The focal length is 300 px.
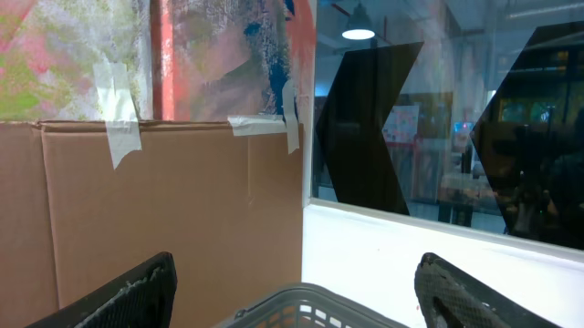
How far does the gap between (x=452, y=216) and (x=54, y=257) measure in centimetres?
76.5

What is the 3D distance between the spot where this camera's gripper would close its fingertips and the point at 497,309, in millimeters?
56

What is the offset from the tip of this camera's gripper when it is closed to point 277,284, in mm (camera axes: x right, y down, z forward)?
(-45, 305, 735)

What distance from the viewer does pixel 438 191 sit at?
0.707 m

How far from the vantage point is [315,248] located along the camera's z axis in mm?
894

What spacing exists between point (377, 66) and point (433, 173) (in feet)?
1.013

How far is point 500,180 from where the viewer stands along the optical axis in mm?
628

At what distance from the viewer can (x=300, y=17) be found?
0.806 m

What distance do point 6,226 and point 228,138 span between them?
378 mm

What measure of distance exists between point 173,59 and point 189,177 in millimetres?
220

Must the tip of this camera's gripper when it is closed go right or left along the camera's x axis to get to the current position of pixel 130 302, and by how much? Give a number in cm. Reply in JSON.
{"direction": "left", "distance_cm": 4.1}

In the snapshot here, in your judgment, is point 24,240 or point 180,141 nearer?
point 24,240

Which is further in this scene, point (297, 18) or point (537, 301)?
point (297, 18)

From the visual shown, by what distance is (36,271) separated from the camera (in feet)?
1.335

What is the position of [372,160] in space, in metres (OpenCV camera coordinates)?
(0.212, -0.009, 0.799)

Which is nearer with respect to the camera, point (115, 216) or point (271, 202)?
point (115, 216)

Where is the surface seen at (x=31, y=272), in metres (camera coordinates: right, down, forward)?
(-0.361, 0.150, 0.404)

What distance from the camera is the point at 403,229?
738 mm

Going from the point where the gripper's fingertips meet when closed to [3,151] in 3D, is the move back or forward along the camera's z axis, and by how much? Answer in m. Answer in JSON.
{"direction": "forward", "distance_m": 0.275}

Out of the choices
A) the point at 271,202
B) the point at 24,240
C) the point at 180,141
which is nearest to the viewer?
the point at 24,240

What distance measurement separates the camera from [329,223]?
0.860 meters

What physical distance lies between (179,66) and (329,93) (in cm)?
44.8

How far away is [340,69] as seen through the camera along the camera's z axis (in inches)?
32.79

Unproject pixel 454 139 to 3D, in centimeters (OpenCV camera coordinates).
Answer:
(36.7, -5.6, 67.4)

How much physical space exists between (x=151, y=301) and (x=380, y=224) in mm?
746

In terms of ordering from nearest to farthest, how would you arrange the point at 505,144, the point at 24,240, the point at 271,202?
1. the point at 24,240
2. the point at 505,144
3. the point at 271,202

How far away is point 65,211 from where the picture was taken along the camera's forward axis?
16.68 inches
